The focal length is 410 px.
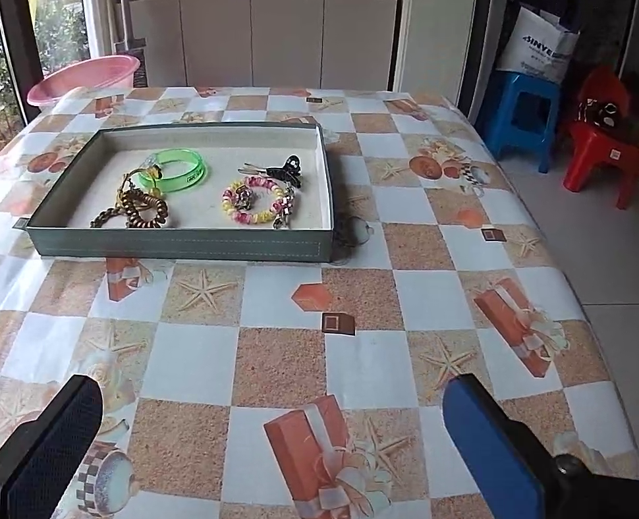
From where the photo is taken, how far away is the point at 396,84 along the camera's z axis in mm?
1546

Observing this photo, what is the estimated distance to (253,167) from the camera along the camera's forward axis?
0.46 meters

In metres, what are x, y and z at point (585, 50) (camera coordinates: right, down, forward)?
(1.384, -1.042, 1.523)

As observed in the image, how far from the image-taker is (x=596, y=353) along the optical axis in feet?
0.97

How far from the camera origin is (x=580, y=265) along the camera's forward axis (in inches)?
50.41

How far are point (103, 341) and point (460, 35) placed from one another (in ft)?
5.23

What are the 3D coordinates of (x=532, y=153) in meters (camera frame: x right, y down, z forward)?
(1.127, -0.549, 1.861)

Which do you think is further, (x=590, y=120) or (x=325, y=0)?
(x=590, y=120)

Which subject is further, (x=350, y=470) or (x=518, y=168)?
(x=518, y=168)

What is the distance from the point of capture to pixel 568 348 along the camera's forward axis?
11.80 inches

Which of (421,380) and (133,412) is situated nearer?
(133,412)

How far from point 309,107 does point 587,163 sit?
61.84 inches

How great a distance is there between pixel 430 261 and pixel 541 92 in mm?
1604

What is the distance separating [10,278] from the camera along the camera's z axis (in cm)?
30.8

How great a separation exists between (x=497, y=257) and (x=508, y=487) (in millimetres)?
341

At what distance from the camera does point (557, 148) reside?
194.4cm

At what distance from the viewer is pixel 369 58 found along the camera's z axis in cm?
154.5

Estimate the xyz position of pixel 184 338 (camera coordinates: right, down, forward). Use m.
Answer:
(-0.100, 0.060, 0.289)

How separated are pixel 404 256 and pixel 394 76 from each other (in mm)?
1484

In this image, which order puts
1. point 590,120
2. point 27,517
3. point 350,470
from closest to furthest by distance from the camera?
point 27,517 < point 350,470 < point 590,120

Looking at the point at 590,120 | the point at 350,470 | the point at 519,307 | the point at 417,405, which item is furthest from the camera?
the point at 590,120

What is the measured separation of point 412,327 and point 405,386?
0.180 feet

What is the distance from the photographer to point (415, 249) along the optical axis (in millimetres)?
382
